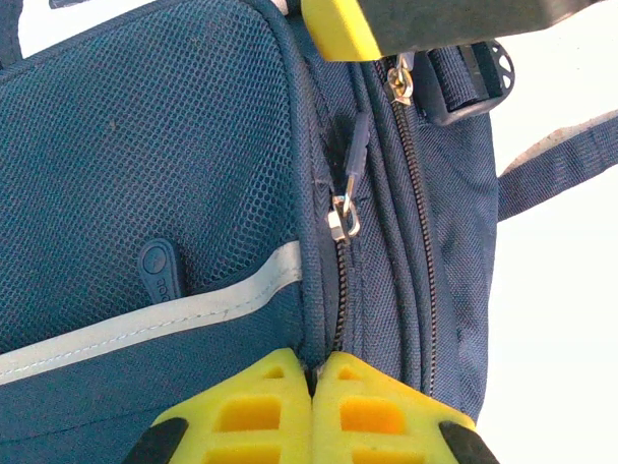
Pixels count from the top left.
> Which is nearer in depth, point (13, 199) or point (258, 388)?
point (258, 388)
> What's the length of the vector from point (229, 101) to point (258, 388) in inches? Digits only.
3
> Point (570, 426) and point (409, 178): which is further from the camera?
point (570, 426)
> Which is farther away in this picture, point (336, 392) or point (576, 247)?
point (576, 247)
> Next, the distance between point (576, 247) and point (336, 392). (in inches) Digits only.
8
> Tell me how far into the scene point (229, 101) sits, measured from the camera. (in inches) Digits only.
5
> Point (13, 199) is how far from point (570, 426) in inches? Digits only.
11
